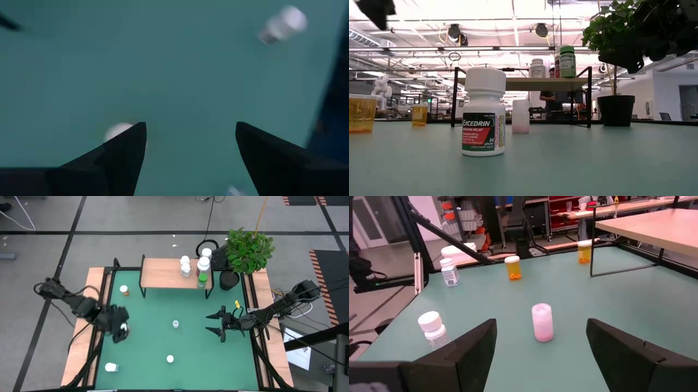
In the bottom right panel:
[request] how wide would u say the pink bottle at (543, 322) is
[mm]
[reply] Looks like 32 mm.
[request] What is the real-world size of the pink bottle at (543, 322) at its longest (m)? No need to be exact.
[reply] That's around 0.07 m.
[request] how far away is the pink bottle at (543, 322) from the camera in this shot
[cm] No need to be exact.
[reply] The depth is 28 cm.
